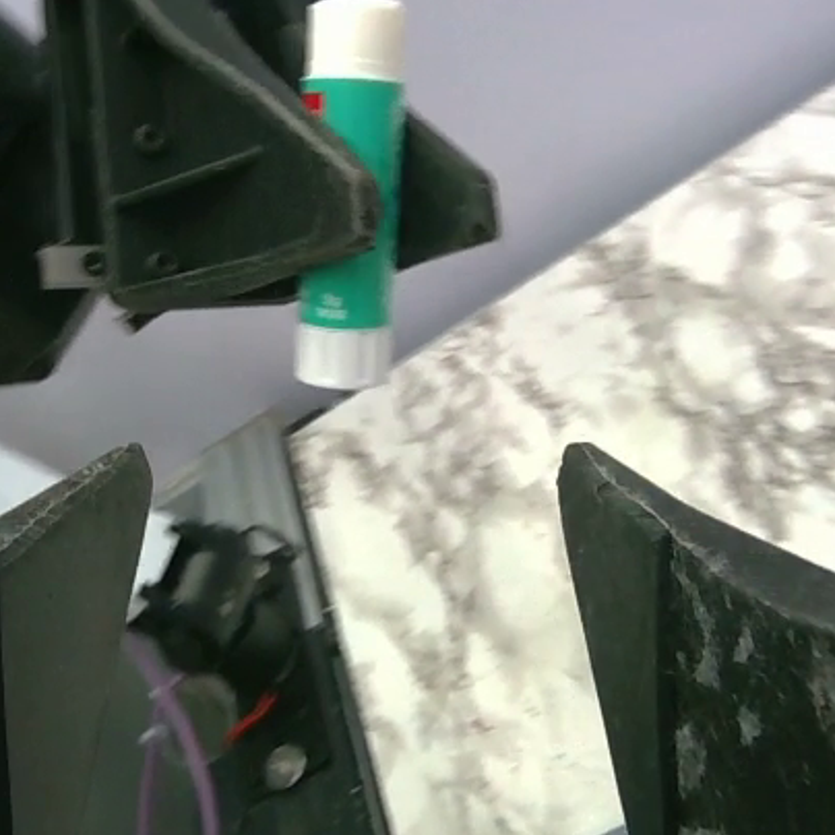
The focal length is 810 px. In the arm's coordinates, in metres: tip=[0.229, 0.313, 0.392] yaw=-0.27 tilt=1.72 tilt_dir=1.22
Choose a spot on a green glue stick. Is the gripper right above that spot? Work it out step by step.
Green glue stick: at (356, 32)
Spot straight below the gripper: below the picture
Error right in the picture ≈ 0.030 m
Error up in the picture ≈ 0.049 m
Picture right, in the arm's axes = (cos(yaw), sin(yaw)) = (cos(-0.27), sin(-0.27)) = (0.964, -0.267)
Picture up, in the arm's axes = (-sin(yaw), cos(yaw)) = (0.267, 0.964)
Move = error right × picture right + error up × picture up = 0.030 × (0.964, -0.267) + 0.049 × (0.267, 0.964) = (0.042, 0.039) m
New position = tip + move = (0.229, 0.313) + (0.042, 0.039) = (0.271, 0.352) m
Length of the move = √(0.042² + 0.039²) = 0.057 m
Lined up (within 0.02 m)? 0.057 ≥ 0.02, so no
